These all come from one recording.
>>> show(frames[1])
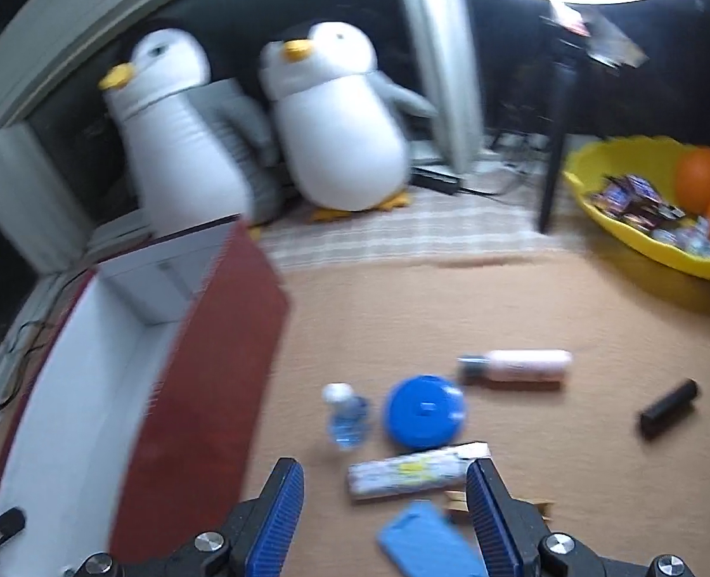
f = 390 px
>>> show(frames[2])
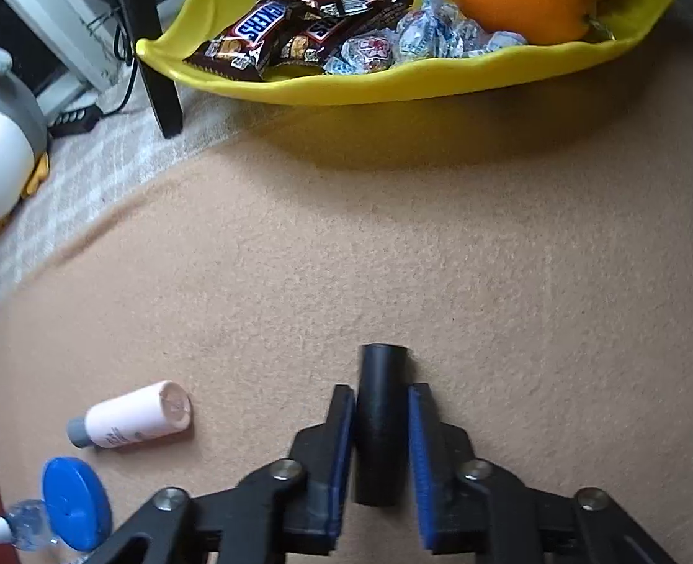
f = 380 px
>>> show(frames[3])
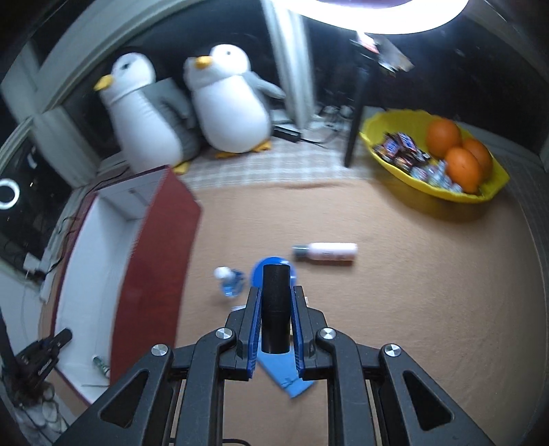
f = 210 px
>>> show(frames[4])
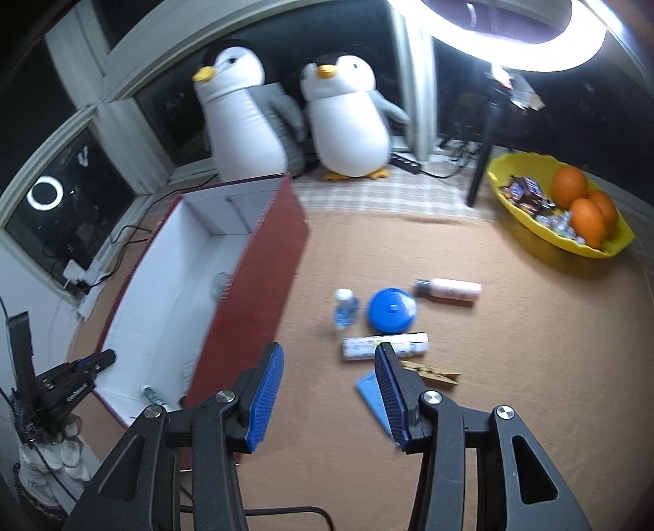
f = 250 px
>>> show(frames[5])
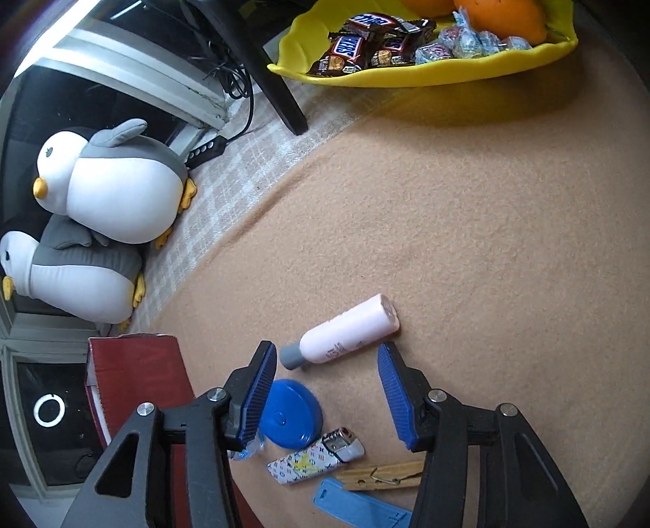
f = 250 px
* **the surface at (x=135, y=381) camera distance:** 16.7 cm
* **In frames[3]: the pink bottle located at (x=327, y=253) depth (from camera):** 23.0 cm
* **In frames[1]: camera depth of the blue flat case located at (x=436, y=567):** 16.7 cm
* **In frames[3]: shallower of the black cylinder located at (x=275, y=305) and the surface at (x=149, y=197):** the black cylinder located at (x=275, y=305)
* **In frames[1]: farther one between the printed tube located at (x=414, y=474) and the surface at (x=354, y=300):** the surface at (x=354, y=300)
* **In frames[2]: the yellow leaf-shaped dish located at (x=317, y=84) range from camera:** 11.0 cm
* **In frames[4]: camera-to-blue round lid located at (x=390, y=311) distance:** 24.8 cm
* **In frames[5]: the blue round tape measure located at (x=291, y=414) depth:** 13.9 cm
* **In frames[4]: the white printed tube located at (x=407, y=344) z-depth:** 22.9 cm
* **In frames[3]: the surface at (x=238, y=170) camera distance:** 35.0 cm
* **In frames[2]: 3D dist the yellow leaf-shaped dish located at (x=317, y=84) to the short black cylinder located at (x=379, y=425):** 10.9 cm
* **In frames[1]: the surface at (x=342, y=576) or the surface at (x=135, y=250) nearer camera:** the surface at (x=342, y=576)
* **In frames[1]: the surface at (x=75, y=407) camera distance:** 28.2 cm
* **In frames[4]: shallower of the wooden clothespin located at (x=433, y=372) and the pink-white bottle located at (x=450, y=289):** the wooden clothespin
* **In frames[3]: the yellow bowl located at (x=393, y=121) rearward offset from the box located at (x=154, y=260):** 9.0 cm
